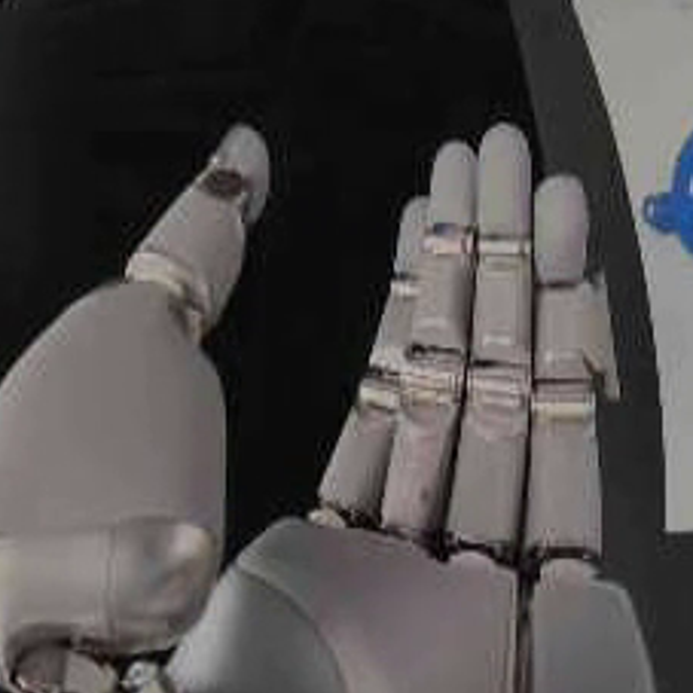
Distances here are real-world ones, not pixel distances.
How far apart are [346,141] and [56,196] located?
63.1 centimetres

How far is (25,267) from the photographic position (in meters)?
0.696

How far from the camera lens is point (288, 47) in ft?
2.556

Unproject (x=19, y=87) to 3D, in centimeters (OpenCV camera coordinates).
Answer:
(-89.7, -55.9, 81.8)

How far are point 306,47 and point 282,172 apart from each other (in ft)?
0.867

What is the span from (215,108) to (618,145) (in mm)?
730

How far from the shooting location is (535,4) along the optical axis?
43.0 centimetres

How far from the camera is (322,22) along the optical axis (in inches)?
31.09

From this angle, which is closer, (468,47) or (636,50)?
(636,50)

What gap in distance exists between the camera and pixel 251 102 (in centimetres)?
75.2

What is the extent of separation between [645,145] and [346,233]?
1.624ft

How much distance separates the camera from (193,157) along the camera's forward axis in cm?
72.9

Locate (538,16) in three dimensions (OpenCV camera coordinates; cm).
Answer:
(25.3, -32.1, 42.7)

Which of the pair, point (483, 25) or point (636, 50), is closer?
point (636, 50)

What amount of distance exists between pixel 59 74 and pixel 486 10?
1.074 meters

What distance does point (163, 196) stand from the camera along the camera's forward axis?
71.1 cm

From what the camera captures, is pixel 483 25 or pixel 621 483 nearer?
pixel 621 483

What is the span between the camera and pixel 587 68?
0.328m

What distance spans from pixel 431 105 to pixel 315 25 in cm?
30.2

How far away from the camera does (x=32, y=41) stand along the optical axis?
0.858m

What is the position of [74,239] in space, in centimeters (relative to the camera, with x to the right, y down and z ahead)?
(-54.4, -16.2, 70.5)
